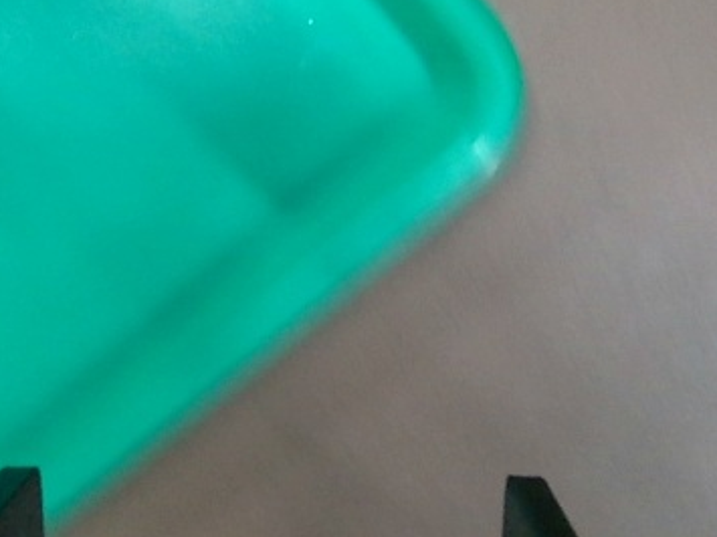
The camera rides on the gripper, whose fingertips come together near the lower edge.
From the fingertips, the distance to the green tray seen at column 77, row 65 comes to 145 millimetres.
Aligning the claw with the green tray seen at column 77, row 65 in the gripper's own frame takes 63 millimetres left and 103 millimetres up.
